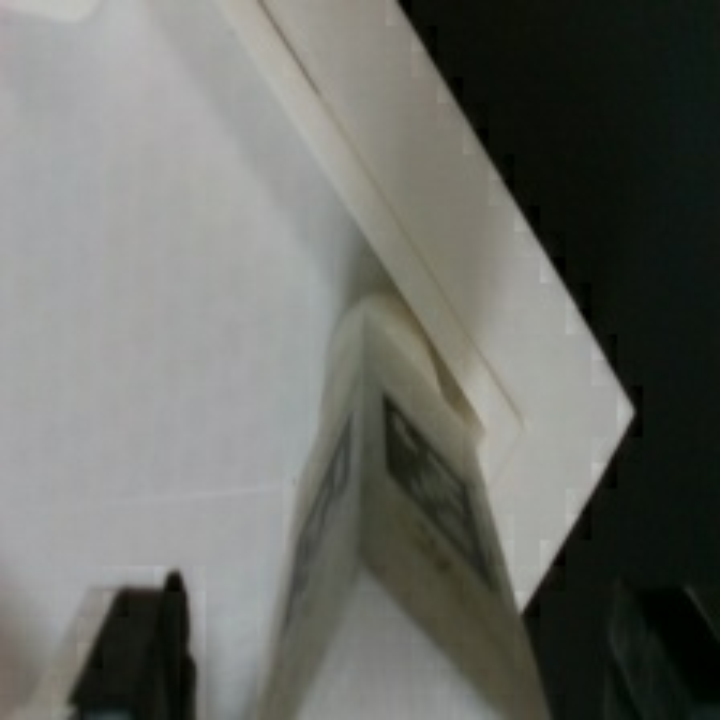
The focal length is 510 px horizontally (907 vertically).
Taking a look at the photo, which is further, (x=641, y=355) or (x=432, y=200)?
(x=641, y=355)

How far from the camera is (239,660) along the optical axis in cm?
16.6

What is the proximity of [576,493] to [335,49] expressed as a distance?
87mm

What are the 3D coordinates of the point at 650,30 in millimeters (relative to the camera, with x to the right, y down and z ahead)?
(80, -51, 142)

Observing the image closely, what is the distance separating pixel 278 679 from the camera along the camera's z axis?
7.4 centimetres

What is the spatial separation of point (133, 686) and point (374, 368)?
5.5cm

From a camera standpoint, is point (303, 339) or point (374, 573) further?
point (303, 339)

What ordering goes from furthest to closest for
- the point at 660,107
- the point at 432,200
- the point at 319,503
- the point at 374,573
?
the point at 660,107 > the point at 432,200 > the point at 319,503 > the point at 374,573

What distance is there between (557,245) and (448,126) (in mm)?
50

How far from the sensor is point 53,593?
0.162 meters

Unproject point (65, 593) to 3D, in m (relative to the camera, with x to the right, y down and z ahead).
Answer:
(-0.095, 0.043, 0.162)

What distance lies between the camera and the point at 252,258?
0.147 m

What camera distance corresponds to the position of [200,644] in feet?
0.541

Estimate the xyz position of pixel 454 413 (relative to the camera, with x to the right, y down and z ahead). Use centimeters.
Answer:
(2.4, 0.9, 13.6)

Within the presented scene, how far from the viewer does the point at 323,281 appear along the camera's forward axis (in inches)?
5.85

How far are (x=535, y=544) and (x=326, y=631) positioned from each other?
87 mm

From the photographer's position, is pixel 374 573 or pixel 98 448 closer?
pixel 374 573

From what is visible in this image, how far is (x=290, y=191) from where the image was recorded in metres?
0.145

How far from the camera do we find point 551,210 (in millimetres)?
148

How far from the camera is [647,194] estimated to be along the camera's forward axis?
0.487 feet

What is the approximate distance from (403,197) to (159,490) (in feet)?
0.304

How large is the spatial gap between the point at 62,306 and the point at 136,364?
0.074ft

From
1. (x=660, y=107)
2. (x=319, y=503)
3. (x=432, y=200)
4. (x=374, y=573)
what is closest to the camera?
(x=374, y=573)
